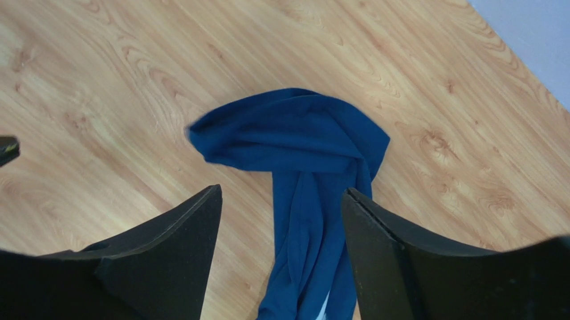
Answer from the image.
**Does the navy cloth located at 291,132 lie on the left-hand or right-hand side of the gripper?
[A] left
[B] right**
[B]

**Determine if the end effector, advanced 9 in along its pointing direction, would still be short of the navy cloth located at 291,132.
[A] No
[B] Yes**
[A]

